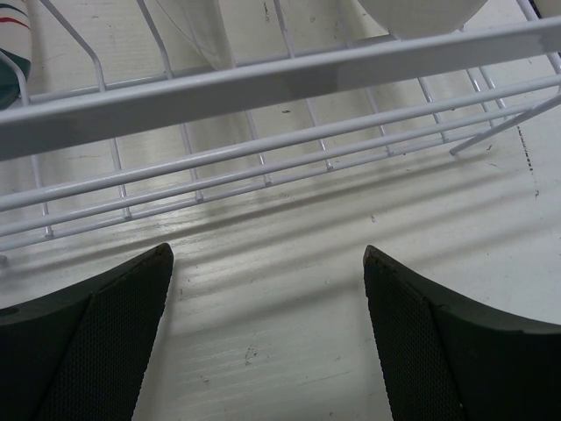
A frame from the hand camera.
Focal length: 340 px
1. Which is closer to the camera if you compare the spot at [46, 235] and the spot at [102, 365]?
Should be the spot at [102, 365].
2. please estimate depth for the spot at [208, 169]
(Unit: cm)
17 centimetres or so.
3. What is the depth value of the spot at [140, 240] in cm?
I'd estimate 16 centimetres.
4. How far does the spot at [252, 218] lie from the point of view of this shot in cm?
That's 17 centimetres.
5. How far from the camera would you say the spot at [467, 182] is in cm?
It's 19 centimetres away.
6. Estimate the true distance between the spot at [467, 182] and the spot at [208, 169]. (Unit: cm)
I'd say 14 centimetres.
